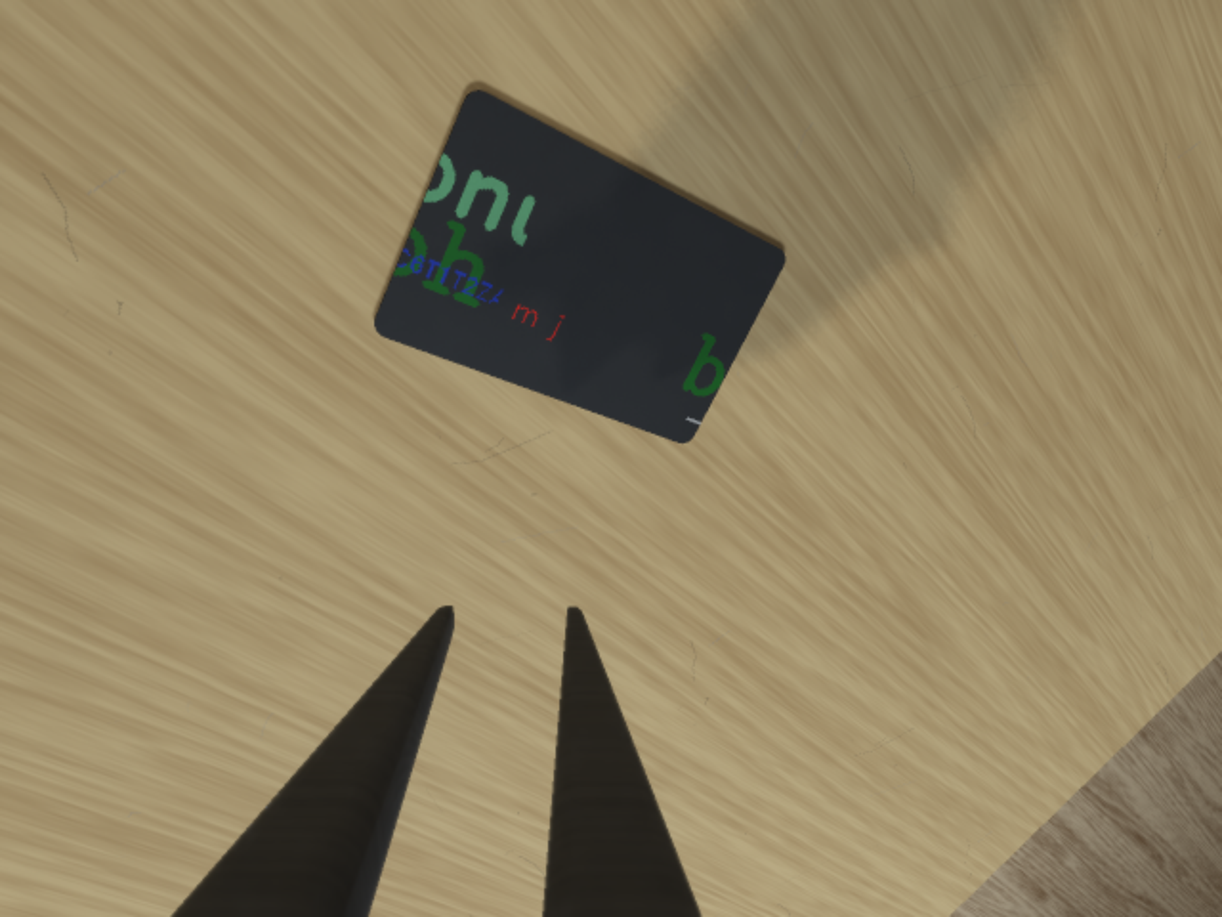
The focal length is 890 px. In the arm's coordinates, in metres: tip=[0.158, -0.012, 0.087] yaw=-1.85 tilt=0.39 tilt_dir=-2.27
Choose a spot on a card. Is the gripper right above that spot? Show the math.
Card: at (573, 276)
Going straight down, the gripper lands at: (419, 419)
Gap right in the picture ≈ 0.037 m
Gap up in the picture ≈ 0.030 m
Picture right, in the arm's axes = (cos(yaw), sin(yaw)) = (cos(-1.85), sin(-1.85)) = (-0.276, -0.961)
Picture up, in the arm's axes = (-sin(yaw), cos(yaw)) = (0.961, -0.276)
Move = gap right × picture right + gap up × picture up = 0.037 × (-0.276, -0.961) + 0.030 × (0.961, -0.276) = (0.019, -0.044) m
Goal = tip + move = (0.158, -0.012) + (0.019, -0.044) = (0.177, -0.056) m
Length of the move = √(0.019² + (-0.044)²) = 0.048 m
Lined up (within 0.02 m)? 0.048 ≥ 0.02, so no
